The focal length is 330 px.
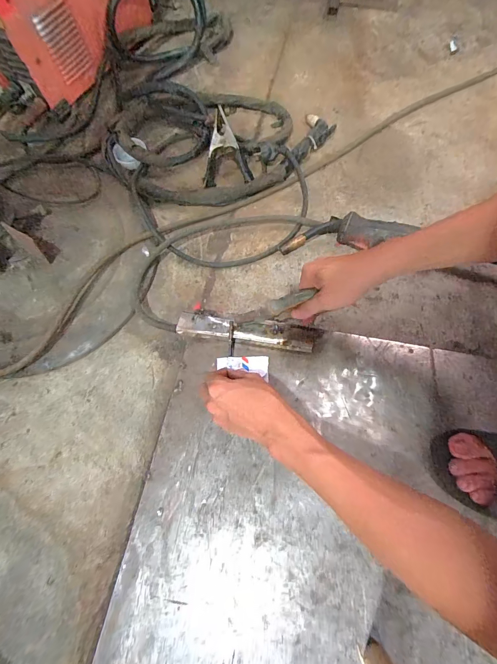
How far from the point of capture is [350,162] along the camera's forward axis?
665 mm

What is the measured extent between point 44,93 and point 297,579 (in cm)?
99.4

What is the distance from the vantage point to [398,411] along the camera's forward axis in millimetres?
447

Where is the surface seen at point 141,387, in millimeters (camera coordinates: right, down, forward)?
(-169, 88, 516)

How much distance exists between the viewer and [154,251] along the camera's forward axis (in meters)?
0.59

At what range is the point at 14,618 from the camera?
0.41 meters

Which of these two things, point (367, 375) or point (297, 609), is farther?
point (367, 375)

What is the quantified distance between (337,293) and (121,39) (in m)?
0.82

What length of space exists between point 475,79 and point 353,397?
31.01 inches

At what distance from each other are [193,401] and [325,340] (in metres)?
0.21

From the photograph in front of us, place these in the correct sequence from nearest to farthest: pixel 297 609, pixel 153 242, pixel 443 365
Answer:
pixel 297 609 → pixel 443 365 → pixel 153 242

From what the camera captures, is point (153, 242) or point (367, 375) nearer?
point (367, 375)

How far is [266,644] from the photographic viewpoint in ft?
1.18

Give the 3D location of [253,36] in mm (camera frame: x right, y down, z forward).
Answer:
(12, -744, 825)

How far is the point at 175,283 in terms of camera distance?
1.915 feet

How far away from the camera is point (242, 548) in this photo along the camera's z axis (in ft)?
1.30

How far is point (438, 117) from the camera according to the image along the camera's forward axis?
0.69 meters

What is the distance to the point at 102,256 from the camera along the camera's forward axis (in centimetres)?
57.4

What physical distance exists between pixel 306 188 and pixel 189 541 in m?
0.61

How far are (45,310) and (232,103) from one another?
0.59m

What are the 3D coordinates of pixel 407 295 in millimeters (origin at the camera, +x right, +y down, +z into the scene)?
(265, -61, 543)

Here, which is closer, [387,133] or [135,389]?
[135,389]

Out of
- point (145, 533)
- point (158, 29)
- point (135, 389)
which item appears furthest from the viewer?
point (158, 29)
